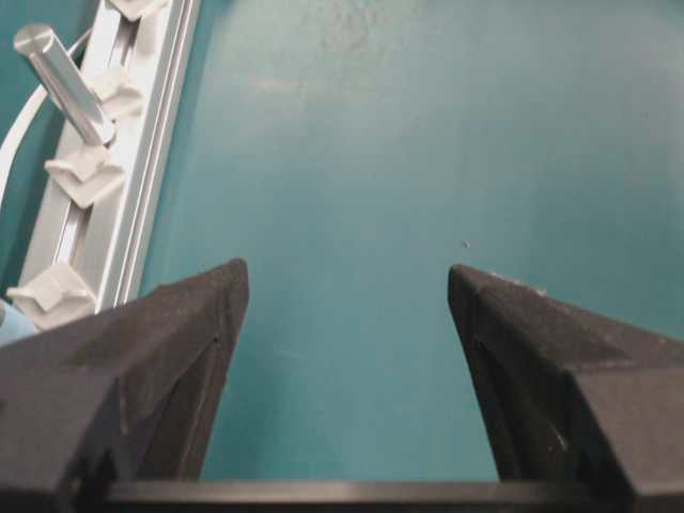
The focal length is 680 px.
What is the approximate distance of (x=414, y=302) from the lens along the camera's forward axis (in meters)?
0.243

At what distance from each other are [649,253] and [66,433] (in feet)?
0.735

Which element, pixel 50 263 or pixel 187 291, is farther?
pixel 50 263

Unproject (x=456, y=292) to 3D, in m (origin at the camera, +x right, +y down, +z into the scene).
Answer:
(0.028, 0.009, 0.152)

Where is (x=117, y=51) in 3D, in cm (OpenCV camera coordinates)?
(-8.0, -7.5, 25.5)

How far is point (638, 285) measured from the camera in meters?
0.241

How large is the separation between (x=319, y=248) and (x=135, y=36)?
0.353 ft

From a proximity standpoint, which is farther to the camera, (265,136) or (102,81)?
(265,136)

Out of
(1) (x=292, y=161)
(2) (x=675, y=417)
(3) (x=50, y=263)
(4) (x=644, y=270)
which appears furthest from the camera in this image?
(1) (x=292, y=161)

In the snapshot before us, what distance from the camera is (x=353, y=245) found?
253 mm

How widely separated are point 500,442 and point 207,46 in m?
0.222

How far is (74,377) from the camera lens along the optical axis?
85 mm

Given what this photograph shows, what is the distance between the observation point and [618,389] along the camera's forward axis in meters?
0.088

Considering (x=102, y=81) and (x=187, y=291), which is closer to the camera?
(x=187, y=291)

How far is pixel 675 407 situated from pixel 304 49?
0.784 feet

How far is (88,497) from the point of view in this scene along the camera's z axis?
8.1 cm

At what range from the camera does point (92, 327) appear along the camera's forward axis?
10.5cm

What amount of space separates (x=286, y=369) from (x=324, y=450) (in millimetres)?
30

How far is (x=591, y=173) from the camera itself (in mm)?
259

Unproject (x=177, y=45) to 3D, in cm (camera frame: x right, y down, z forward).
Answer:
(-6.1, -8.3, 27.3)

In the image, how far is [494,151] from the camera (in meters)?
0.265

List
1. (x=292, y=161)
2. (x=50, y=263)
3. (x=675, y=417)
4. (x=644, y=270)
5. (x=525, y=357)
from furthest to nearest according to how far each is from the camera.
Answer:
(x=292, y=161), (x=644, y=270), (x=50, y=263), (x=525, y=357), (x=675, y=417)

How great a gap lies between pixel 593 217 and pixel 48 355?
0.211 metres
